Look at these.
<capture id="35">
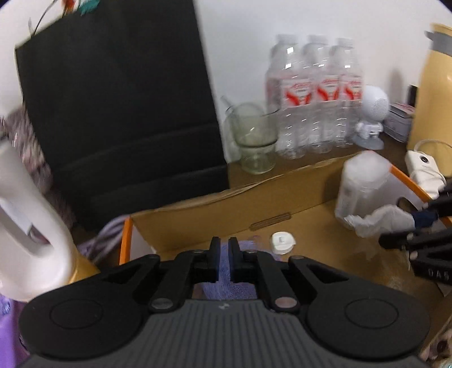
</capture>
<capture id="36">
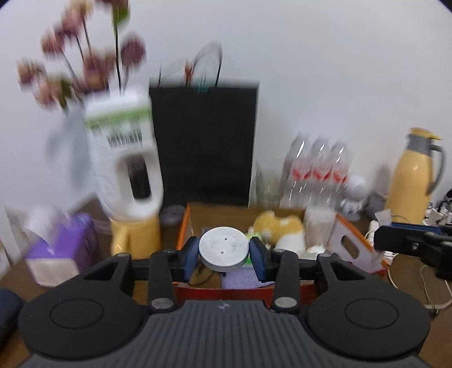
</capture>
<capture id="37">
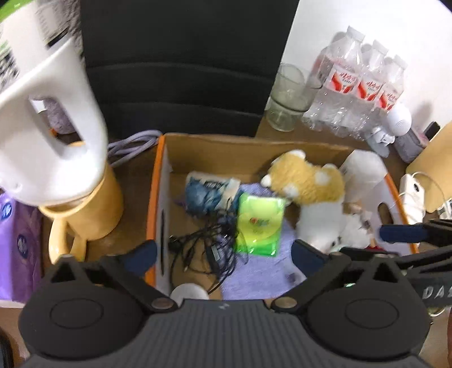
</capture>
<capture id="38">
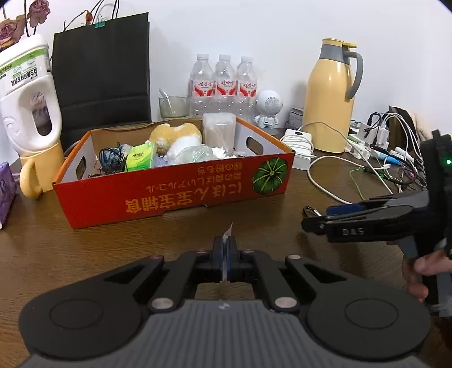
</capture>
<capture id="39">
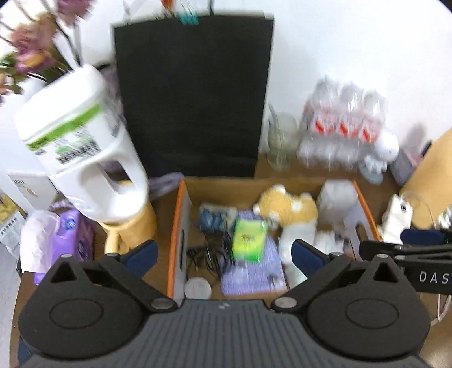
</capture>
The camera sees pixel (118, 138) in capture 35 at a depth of 233 mm.
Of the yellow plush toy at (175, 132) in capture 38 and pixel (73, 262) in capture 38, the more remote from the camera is the yellow plush toy at (175, 132) in capture 38.
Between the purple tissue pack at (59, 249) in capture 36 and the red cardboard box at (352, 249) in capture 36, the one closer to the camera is the purple tissue pack.
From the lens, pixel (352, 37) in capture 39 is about 275 mm away.
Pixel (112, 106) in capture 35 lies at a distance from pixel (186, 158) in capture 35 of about 115 mm.
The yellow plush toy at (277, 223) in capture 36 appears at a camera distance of 395 mm.
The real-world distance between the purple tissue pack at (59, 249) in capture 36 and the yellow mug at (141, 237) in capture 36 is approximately 146 mm.
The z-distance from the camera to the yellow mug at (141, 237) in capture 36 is 336 mm.
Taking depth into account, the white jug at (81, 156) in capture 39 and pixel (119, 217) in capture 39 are 123 mm apart.
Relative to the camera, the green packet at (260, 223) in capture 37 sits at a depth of 222 mm.
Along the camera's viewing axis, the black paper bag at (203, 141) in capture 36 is 455 mm out.
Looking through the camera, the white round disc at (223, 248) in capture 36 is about 140 mm away.
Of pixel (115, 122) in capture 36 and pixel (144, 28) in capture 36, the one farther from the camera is pixel (144, 28) in capture 36.
